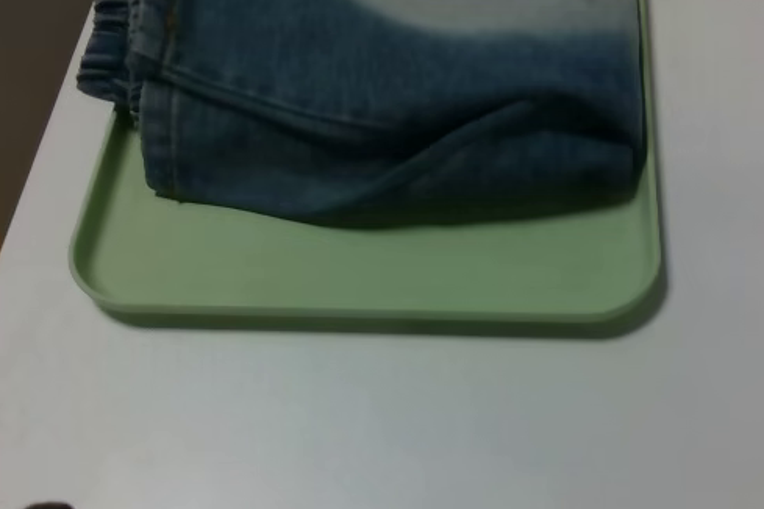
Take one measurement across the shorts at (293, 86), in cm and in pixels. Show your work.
Actual size ≈ 25.3 cm
Endpoints: (78, 86), (639, 86)
Size in the image = 639 - 78 = 561 px
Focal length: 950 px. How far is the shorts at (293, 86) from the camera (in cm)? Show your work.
Distance = focal length * actual size / size in the image = 950 * 25.3 / 561 = 42.8 cm
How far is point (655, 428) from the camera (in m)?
0.361
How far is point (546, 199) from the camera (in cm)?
41.7
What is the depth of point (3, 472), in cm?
36.9
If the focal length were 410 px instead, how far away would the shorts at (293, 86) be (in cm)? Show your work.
Distance = focal length * actual size / size in the image = 410 * 25.3 / 561 = 18.5 cm
